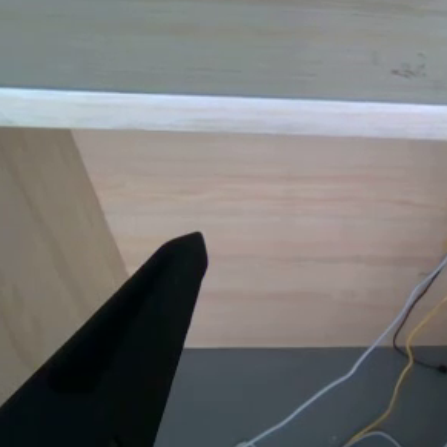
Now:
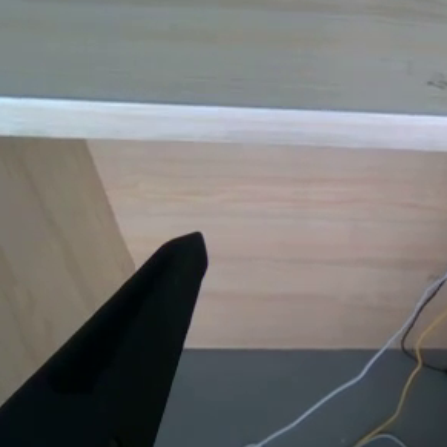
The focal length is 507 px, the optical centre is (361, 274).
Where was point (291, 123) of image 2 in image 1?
[258, 112]
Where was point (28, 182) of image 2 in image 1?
[15, 180]
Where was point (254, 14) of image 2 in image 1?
[225, 7]
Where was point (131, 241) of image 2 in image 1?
[121, 240]
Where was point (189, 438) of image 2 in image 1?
[181, 437]
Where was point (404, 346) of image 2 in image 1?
[396, 343]
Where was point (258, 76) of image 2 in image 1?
[227, 66]
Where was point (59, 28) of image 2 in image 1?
[32, 21]
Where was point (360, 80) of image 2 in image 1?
[327, 70]
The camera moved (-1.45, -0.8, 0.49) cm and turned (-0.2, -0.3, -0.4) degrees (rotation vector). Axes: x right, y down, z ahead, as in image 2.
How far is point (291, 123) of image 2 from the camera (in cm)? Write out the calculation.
Same point in image 1: (258, 112)
Lens distortion: small
Corrected for the turn = (258, 112) rotated by (0.2, 0.3, 0.4) degrees = (262, 110)
Disparity in x = 262 - 291 = -29 px
Pixels from centre = 262 - 361 = -99 px
Depth = (focal length * move right - pixels from centre * move ahead) / disparity = (507 * (-1.45) - (-99) * 0.49) / (-29) = (-735.15 - (-48.51)) / (-29) = -686.64 / (-29) = 23.7 cm
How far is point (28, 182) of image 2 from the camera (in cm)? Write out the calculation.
Same point in image 1: (15, 180)
Lens distortion: small
Corrected for the turn = (15, 180) rotated by (0.2, 0.3, 0.4) degrees = (19, 176)
Disparity in x = 19 - 28 = -9 px, too small to triangulate
Depth: about 62.8 cm
